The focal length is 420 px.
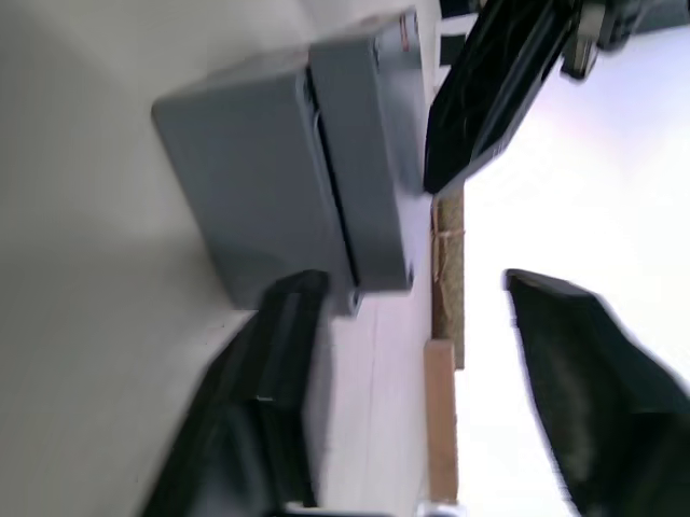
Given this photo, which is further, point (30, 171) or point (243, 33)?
point (243, 33)

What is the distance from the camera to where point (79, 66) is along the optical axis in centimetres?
7.5

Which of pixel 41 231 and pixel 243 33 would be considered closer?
pixel 41 231

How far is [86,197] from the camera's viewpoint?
0.076 metres

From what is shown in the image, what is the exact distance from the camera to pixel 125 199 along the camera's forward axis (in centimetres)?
8.3

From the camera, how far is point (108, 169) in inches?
3.14

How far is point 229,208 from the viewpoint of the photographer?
99 mm

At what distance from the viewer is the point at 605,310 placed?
0.240ft

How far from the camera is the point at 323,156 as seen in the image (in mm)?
95

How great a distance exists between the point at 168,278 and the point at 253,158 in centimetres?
3.2

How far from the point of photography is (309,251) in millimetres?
105

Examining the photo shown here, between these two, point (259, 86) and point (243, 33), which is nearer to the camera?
point (259, 86)

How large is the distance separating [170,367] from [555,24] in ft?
0.490

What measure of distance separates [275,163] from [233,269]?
0.104 ft

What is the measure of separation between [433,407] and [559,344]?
1.623ft

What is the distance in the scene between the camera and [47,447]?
68 millimetres

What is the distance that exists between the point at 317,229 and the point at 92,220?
0.046 metres

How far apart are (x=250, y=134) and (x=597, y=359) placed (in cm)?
7.6

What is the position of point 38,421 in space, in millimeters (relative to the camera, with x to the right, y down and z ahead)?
(-49, 26, 67)

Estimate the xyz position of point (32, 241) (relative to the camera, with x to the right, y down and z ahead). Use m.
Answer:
(-0.050, -0.002, 0.066)

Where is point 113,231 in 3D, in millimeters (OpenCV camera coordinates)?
(-45, -5, 81)
